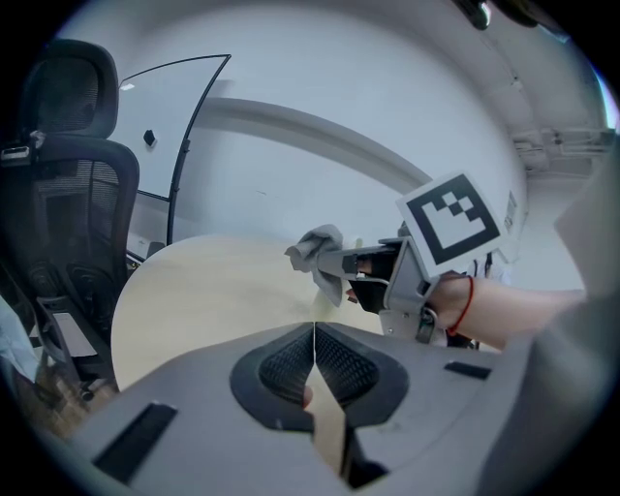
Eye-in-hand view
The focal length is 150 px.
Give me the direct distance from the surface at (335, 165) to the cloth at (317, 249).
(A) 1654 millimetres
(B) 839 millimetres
(B)

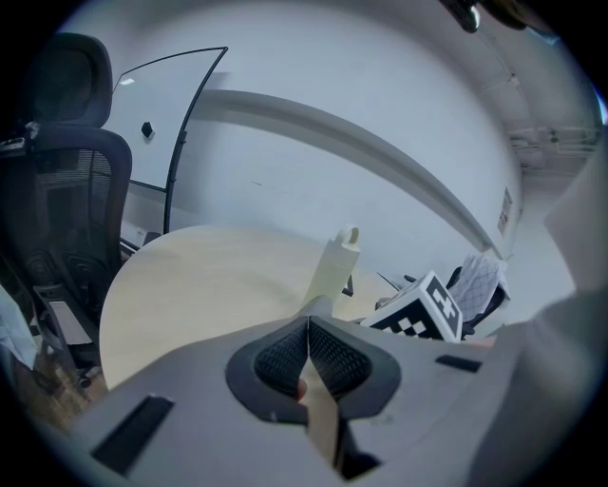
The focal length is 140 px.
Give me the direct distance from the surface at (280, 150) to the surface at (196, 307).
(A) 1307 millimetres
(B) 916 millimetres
(B)

